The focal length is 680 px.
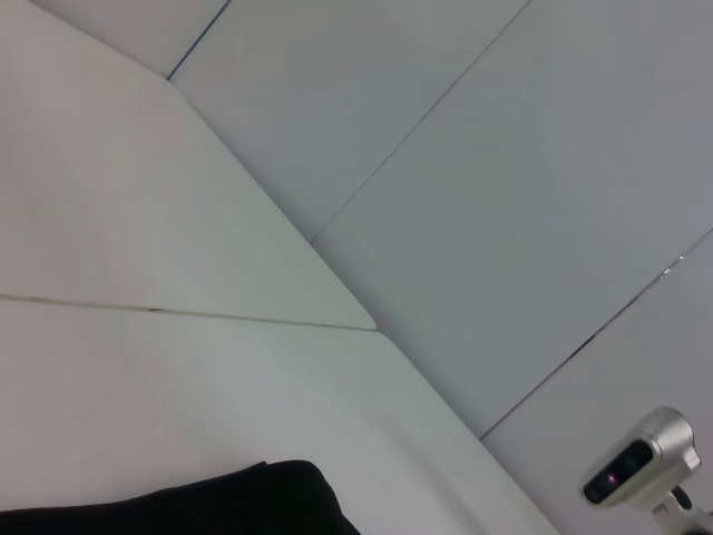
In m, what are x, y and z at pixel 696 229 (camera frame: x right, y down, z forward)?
(0.399, -0.049, 0.788)

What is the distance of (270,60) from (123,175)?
0.43 meters

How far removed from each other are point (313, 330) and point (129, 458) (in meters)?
0.37

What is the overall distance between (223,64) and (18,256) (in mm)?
695

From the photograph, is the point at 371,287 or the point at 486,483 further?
the point at 371,287

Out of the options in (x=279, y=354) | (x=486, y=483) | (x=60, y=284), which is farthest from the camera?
(x=486, y=483)

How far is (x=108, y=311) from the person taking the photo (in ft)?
1.55

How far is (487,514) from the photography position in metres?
0.69

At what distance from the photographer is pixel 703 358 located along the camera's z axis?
0.78m

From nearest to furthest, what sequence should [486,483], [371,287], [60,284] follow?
[60,284], [486,483], [371,287]

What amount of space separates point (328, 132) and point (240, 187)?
15.6 cm

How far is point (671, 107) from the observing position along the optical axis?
80.3 cm

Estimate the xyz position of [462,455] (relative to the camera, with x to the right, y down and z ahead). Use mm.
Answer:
(129, 209, 775)

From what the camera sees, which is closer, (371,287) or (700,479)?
(700,479)

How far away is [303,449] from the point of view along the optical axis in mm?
519

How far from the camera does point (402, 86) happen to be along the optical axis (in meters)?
0.94

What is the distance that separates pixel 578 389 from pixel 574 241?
0.18 metres

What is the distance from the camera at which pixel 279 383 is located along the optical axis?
22.61 inches

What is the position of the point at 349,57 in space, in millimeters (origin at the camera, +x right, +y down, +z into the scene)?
(0, -308, 979)

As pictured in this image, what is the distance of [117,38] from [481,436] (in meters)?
0.75

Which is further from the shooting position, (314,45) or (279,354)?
(314,45)

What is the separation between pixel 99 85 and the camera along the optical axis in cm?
83.3

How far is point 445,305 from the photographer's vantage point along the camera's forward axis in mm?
906
